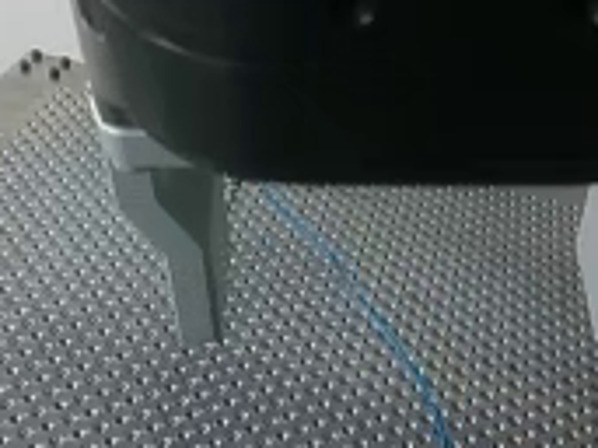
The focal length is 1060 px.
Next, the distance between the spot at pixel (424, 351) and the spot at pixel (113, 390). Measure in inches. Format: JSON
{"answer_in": 9.0}
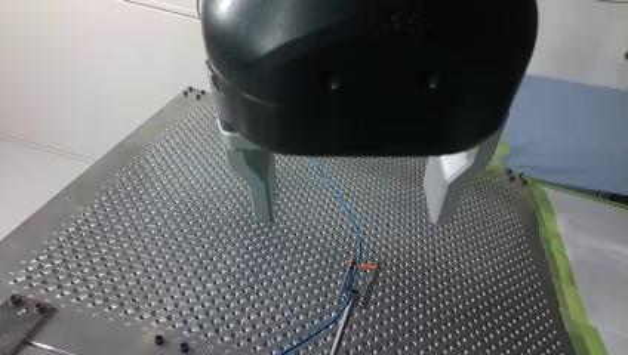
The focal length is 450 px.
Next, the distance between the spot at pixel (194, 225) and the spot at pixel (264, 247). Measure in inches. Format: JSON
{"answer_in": 4.4}
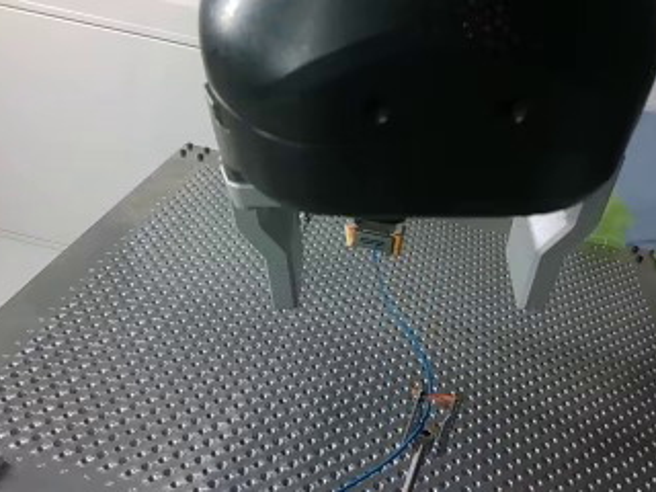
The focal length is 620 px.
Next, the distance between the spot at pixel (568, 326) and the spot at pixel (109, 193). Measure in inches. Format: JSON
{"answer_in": 53.2}
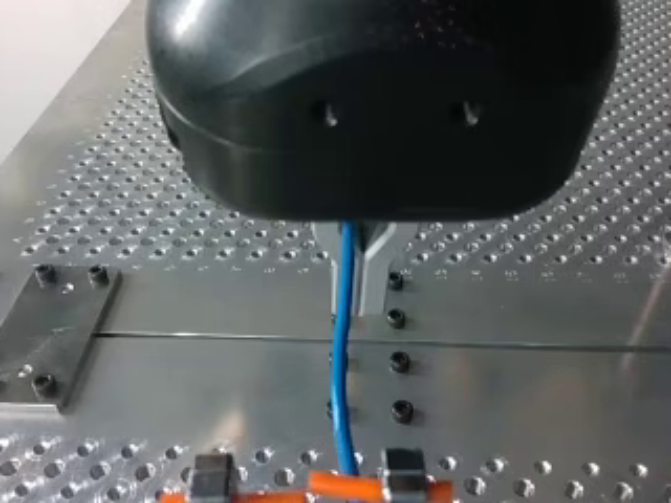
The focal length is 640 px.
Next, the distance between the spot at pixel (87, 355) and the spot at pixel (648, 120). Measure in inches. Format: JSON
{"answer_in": 17.4}
